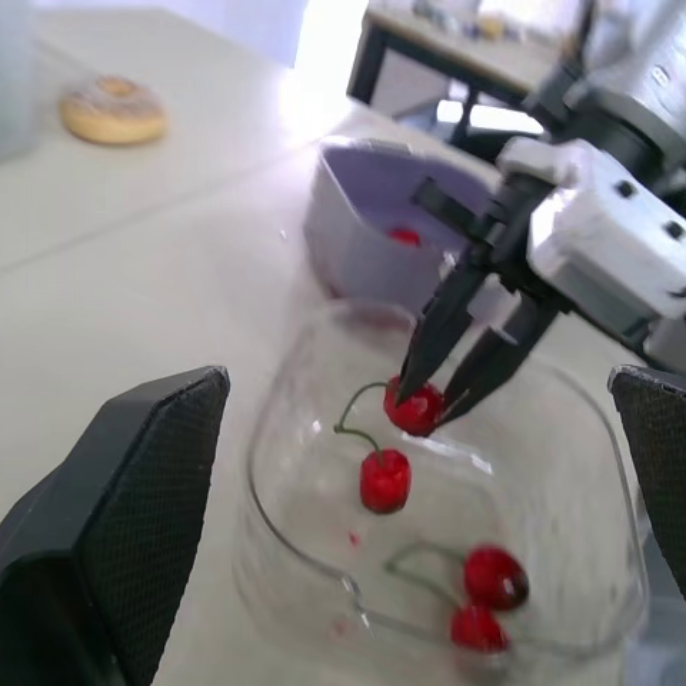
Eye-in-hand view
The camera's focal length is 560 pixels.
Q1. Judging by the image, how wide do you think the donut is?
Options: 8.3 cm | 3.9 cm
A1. 8.3 cm

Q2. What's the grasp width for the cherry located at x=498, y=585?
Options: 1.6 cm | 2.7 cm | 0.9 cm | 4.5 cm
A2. 2.7 cm

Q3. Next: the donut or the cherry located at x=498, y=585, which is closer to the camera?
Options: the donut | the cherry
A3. the cherry

